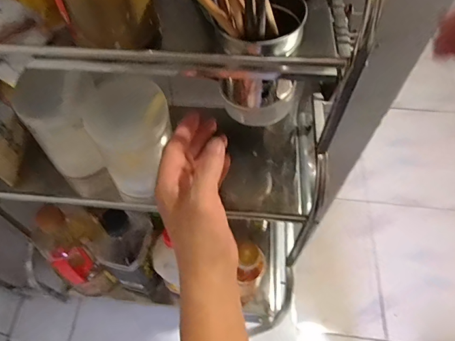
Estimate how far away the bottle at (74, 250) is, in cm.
58.8
